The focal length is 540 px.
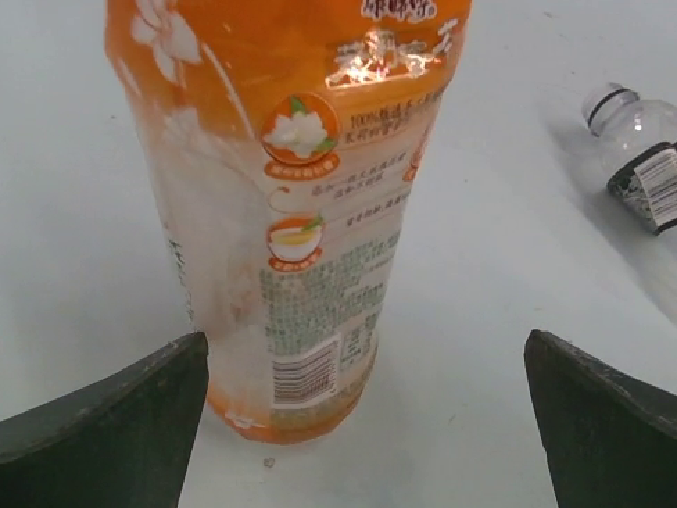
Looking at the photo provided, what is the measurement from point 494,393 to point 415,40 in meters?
0.175

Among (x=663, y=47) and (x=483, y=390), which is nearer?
(x=483, y=390)

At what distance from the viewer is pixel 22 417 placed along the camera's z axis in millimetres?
94

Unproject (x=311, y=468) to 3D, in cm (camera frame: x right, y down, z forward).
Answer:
(-1.0, 8.0, 19.8)

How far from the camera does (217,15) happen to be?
0.076 meters

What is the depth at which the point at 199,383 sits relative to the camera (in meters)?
0.146

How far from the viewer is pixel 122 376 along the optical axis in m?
0.115

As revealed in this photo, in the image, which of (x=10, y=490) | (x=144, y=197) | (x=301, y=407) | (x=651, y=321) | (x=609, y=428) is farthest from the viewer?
(x=144, y=197)

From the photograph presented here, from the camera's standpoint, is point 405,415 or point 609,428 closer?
point 609,428

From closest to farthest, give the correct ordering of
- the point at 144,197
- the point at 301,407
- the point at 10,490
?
the point at 10,490, the point at 301,407, the point at 144,197

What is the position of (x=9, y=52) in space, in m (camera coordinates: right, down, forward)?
(-0.202, -0.123, 0.351)

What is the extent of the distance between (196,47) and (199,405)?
0.320ft

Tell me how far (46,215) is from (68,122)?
0.071 meters

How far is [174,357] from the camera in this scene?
0.426ft

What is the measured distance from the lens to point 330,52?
0.079 m

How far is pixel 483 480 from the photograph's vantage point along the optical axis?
7.81 inches

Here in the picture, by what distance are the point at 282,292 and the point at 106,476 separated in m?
0.048

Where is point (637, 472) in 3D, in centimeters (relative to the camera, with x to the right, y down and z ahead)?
(5.0, 3.7, 8.5)

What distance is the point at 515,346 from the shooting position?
9.34 inches

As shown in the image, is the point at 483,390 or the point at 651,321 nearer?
the point at 483,390

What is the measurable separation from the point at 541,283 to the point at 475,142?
0.107 m

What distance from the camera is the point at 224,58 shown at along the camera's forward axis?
0.079 meters

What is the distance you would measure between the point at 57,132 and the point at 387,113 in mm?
275
